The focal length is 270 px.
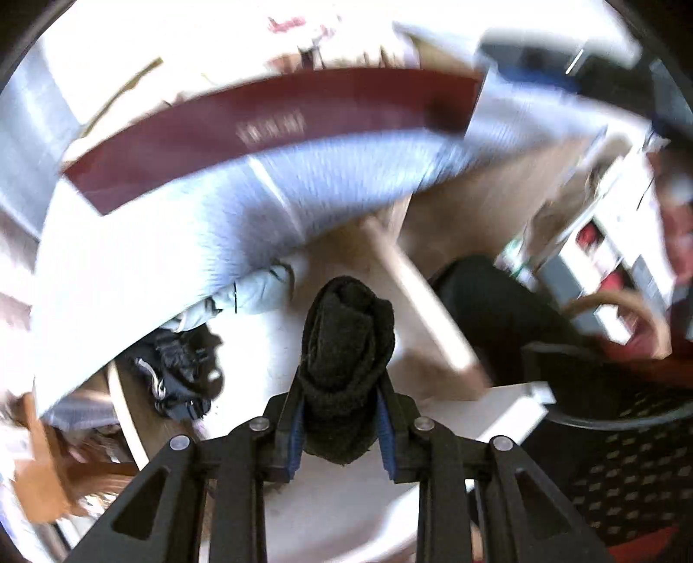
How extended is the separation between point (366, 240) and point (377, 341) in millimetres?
169

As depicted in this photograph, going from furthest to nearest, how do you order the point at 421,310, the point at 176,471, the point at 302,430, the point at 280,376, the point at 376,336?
the point at 280,376, the point at 421,310, the point at 376,336, the point at 302,430, the point at 176,471

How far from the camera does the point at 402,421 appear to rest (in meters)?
0.081

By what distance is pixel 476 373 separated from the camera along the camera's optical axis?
0.204 m

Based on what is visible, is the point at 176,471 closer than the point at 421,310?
Yes

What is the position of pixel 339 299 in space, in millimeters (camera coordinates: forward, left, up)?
(112, 1, 1)

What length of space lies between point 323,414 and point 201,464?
2.01 inches

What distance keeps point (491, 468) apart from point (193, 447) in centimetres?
9.2

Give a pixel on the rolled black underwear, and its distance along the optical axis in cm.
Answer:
(347, 360), 10.2 cm

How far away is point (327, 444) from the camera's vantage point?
100 millimetres

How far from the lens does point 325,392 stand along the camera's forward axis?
0.322 feet

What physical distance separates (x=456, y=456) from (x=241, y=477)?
0.058 meters

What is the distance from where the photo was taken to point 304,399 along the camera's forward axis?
97mm

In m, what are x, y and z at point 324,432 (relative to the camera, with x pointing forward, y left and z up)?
(0.100, 0.007, -0.054)

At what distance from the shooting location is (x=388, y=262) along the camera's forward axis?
24.3cm

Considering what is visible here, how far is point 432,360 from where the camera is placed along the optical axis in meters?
0.251

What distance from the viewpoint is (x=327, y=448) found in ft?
0.330

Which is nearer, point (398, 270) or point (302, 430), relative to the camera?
point (302, 430)
